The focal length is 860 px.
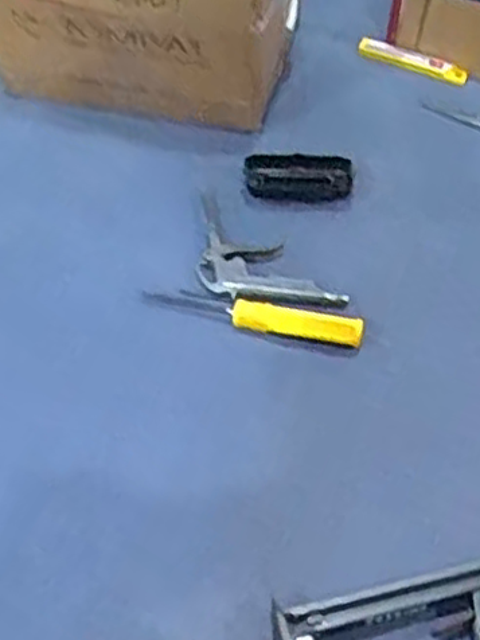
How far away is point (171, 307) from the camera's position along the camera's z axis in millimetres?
797

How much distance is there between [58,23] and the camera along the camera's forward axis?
868 millimetres

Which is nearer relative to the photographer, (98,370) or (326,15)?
(98,370)

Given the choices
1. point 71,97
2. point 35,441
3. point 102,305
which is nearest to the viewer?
point 35,441

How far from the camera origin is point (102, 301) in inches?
31.40

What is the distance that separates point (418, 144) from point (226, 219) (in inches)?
9.79

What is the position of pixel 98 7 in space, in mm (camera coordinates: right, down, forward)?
(-139, -307, 837)

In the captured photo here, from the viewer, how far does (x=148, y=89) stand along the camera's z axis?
3.003ft

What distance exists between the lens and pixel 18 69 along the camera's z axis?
933 mm

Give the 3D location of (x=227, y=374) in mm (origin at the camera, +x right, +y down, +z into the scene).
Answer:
(-10, 47, 772)

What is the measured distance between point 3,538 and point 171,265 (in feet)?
0.913

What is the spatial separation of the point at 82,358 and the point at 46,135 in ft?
0.842

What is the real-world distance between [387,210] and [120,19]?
1.105 feet

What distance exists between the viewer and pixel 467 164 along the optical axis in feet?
3.068

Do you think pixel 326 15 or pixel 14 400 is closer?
pixel 14 400

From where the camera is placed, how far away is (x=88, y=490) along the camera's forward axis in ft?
2.348

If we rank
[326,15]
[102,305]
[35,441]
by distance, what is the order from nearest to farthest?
[35,441]
[102,305]
[326,15]

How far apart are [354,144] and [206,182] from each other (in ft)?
0.569

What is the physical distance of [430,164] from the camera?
93.5 cm

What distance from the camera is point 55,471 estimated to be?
71.6cm

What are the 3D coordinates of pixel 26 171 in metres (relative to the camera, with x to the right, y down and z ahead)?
(-0.210, -0.147, 0.858)

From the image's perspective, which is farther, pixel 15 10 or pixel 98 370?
pixel 15 10

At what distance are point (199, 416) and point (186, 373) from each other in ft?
0.129
